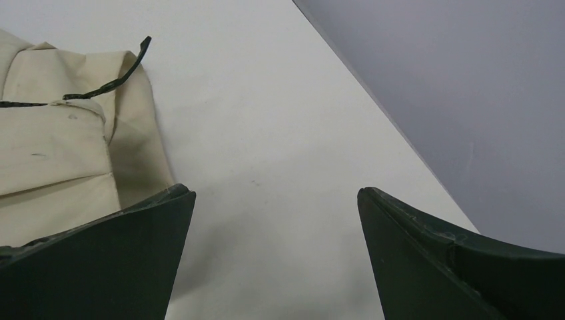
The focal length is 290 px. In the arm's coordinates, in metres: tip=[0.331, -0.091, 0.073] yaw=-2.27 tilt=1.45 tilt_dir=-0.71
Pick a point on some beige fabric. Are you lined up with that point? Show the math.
Beige fabric: at (83, 159)
Spot straight below the gripper: (260, 234)
Gap right in the picture ~ -0.088 m
Gap up in the picture ~ 0.001 m
Picture right, in the arm's axes = (cos(yaw), sin(yaw)) = (cos(-2.27), sin(-2.27)) = (-0.644, -0.765)
Picture up, in the arm's axes = (-sin(yaw), cos(yaw)) = (0.765, -0.644)
Move = gap right * picture right + gap up * picture up = -0.088 * (-0.644, -0.765) + 0.001 * (0.765, -0.644) = (0.057, 0.067) m
Target = tip + move = (0.331, -0.091) + (0.057, 0.067) = (0.388, -0.024) m
Length of the move = sqrt(0.057**2 + 0.067**2) = 0.088 m
Lined up (within 0.02 m)? 0.088 >= 0.02, so no
